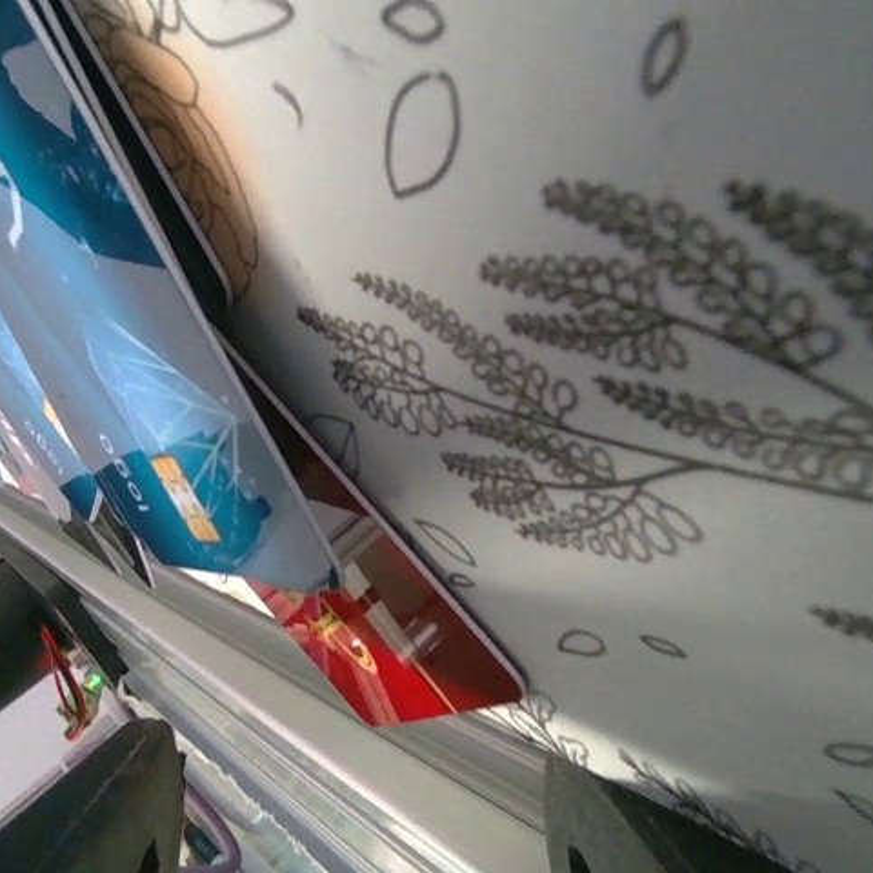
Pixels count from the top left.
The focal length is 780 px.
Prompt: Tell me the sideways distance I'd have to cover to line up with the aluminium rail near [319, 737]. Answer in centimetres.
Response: 1.1 centimetres to the left

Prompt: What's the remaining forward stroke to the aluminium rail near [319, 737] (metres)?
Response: 0.035 metres

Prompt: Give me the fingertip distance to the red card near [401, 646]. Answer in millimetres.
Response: 15 millimetres

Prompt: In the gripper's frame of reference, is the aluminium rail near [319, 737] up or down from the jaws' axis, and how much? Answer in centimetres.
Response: 4.0 centimetres down

